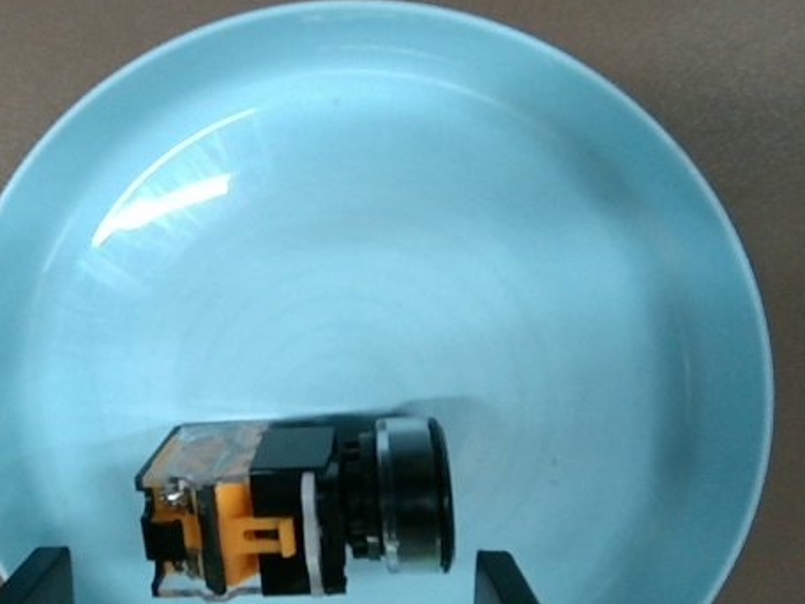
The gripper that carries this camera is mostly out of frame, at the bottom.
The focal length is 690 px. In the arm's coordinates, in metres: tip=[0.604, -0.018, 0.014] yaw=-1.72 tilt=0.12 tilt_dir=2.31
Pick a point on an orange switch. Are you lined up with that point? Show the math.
Orange switch: at (295, 518)
Going straight down, the gripper lands at: (281, 554)
Error right in the picture: about 0.008 m
Error up in the picture: about 0.027 m
Picture right, in the arm's axes = (cos(yaw), sin(yaw)) = (cos(-1.72), sin(-1.72)) = (-0.149, -0.989)
Picture up, in the arm's axes = (-sin(yaw), cos(yaw)) = (0.989, -0.149)
Move = error right * picture right + error up * picture up = 0.008 * (-0.149, -0.989) + 0.027 * (0.989, -0.149) = (0.026, -0.012) m
Target = tip + move = (0.604, -0.018) + (0.026, -0.012) = (0.630, -0.030) m
Length of the move = sqrt(0.026^2 + (-0.012)^2) = 0.029 m
Lined up (within 0.02 m)? 0.029 >= 0.02, so no
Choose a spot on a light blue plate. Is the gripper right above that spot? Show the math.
Light blue plate: at (366, 214)
Going straight down, the gripper lands at: (281, 554)
Error right in the picture: about 0.022 m
Error up in the picture: about 0.088 m
Picture right, in the arm's axes = (cos(yaw), sin(yaw)) = (cos(-1.72), sin(-1.72)) = (-0.149, -0.989)
Picture up, in the arm's axes = (-sin(yaw), cos(yaw)) = (0.989, -0.149)
Move = error right * picture right + error up * picture up = 0.022 * (-0.149, -0.989) + 0.088 * (0.989, -0.149) = (0.084, -0.035) m
Target = tip + move = (0.604, -0.018) + (0.084, -0.035) = (0.688, -0.053) m
Length of the move = sqrt(0.084^2 + (-0.035)^2) = 0.091 m
Lined up (within 0.02 m)? 0.091 >= 0.02, so no
